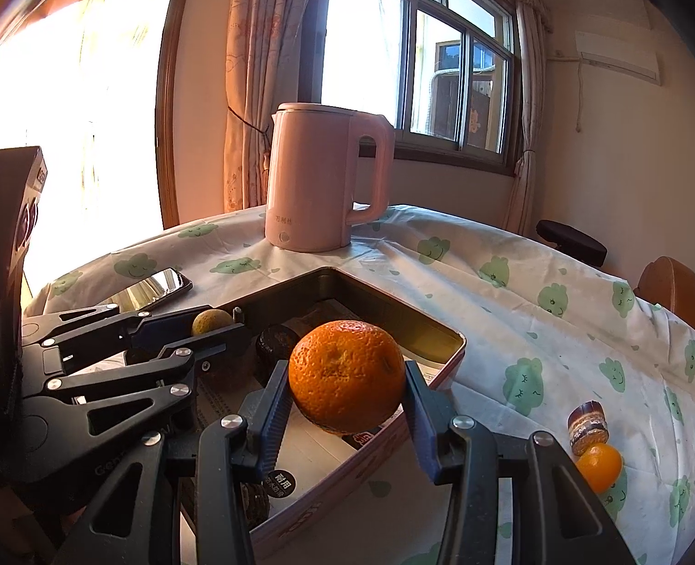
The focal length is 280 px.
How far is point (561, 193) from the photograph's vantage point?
180.5 centimetres

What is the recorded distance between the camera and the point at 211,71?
2.272 ft

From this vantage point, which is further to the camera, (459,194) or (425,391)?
(459,194)

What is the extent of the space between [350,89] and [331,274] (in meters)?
1.237

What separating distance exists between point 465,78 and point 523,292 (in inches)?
69.52

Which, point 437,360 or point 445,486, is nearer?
point 445,486

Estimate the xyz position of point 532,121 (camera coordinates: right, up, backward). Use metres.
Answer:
(1.412, 1.251, -1.554)

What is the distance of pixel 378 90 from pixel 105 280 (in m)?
1.410

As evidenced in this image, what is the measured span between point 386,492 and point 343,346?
103mm

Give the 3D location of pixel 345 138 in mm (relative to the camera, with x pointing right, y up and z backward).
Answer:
(-2, 196, -349)

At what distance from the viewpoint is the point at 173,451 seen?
0.197 feet

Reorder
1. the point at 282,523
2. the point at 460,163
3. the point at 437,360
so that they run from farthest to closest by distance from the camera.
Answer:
1. the point at 460,163
2. the point at 437,360
3. the point at 282,523

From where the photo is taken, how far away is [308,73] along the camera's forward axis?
2.944ft

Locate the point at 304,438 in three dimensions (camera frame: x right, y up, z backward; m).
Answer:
(-0.027, -0.097, -0.155)

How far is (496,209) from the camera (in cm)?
193.1

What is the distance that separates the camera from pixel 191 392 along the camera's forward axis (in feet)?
0.273

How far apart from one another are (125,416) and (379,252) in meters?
0.375

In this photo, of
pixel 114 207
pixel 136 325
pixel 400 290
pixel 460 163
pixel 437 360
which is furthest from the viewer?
pixel 460 163

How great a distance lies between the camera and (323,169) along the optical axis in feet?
1.189

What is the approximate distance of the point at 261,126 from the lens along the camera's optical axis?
0.823 meters

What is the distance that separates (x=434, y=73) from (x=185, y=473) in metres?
1.884

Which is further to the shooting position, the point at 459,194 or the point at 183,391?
the point at 459,194

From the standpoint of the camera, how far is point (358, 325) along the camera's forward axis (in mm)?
108
